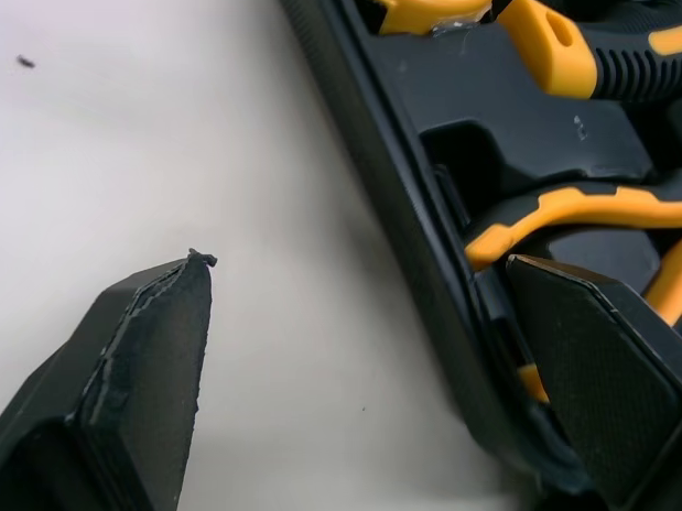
Tell me how far into the scene the surface at x=268, y=240 sits, measured from the camera. Roughly is fine. Answer: about 111 mm
What's the distance to the surface at x=567, y=83 from the camera position? Roughly is fine. Answer: about 128 mm
How far does the surface at x=422, y=163 lie from the point of view of this shot? Roughly is fine. Answer: about 103 mm
Tell me if the surface at x=222, y=196 is beyond 70 mm from the camera. Return a boolean. Answer: true
